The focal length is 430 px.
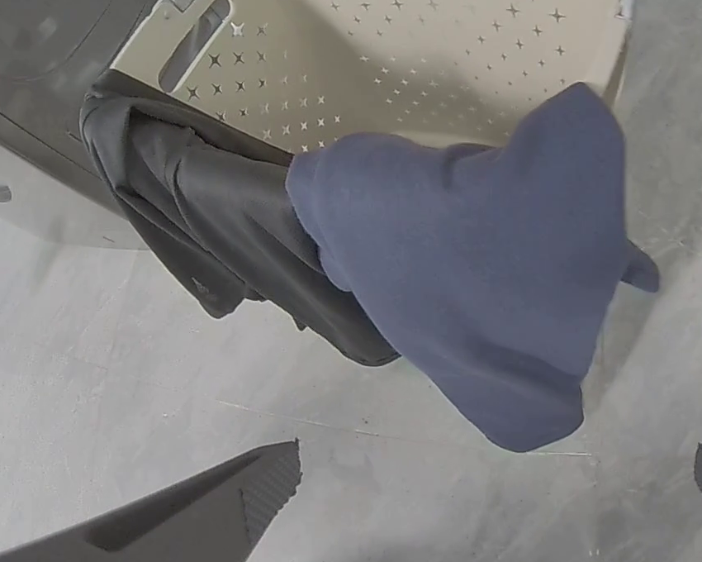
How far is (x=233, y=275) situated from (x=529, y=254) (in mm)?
291

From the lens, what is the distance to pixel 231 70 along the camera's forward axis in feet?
1.364

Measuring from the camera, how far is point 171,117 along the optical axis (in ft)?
0.979

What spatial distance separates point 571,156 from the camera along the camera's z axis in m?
0.120

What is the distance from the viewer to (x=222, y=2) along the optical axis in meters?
0.379

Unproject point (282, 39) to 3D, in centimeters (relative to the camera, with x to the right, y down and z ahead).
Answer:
(-8.7, -25.7, 43.7)

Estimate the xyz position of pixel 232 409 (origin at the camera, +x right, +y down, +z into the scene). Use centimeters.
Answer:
(-17.2, 18.0, 62.0)

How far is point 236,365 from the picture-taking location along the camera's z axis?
63.7 centimetres

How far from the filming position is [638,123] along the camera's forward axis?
1.468 ft

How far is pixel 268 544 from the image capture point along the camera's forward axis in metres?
0.538

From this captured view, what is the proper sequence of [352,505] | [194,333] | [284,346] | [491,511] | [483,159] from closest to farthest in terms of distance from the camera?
[483,159] < [491,511] < [352,505] < [284,346] < [194,333]

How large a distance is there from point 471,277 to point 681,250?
398 mm

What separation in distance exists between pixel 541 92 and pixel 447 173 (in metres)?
0.335

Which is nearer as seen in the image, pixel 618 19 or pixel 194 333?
pixel 618 19

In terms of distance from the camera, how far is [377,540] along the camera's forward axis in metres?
0.472

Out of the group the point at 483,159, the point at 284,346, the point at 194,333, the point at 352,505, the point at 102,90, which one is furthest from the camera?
the point at 194,333

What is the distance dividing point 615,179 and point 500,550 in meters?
0.437

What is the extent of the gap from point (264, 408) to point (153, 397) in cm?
23.8

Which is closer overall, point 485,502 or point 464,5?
point 464,5

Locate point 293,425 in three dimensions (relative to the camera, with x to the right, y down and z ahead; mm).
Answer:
(-79, 185, 564)

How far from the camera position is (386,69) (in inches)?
19.20

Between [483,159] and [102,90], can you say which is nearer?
[483,159]

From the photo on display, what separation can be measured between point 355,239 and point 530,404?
7.84 inches
